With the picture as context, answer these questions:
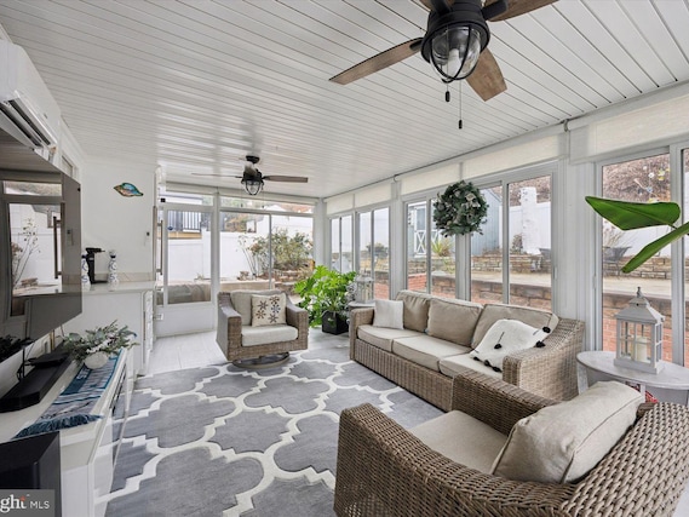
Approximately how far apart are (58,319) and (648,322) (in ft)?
11.7

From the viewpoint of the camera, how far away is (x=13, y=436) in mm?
1314

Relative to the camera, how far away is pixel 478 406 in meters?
1.73

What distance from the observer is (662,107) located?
226 centimetres

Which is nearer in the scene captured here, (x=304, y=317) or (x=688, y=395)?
(x=688, y=395)

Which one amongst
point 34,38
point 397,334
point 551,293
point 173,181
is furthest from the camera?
point 173,181

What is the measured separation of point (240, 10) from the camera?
1589 millimetres

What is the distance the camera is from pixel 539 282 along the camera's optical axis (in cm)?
313

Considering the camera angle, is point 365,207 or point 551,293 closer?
point 551,293

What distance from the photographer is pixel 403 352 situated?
320cm

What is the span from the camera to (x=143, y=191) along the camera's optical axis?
4345 millimetres

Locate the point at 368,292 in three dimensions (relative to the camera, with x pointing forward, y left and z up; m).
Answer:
(5.24, -0.41, -0.56)

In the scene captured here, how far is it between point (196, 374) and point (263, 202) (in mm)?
3557

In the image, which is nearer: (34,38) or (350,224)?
(34,38)

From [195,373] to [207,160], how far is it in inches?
102

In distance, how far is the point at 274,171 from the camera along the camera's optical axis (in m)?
4.79

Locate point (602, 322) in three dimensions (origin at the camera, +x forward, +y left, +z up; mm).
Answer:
(2692, -2258, -562)

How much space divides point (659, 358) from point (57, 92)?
15.1 ft

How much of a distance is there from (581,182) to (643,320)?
1.31 meters

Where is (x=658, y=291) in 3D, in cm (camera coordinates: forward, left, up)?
(237, -244, -25)

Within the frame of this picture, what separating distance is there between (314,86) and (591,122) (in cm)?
237

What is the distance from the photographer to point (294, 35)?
1776 mm

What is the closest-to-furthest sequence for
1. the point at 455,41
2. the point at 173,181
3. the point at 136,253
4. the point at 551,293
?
the point at 455,41, the point at 551,293, the point at 136,253, the point at 173,181
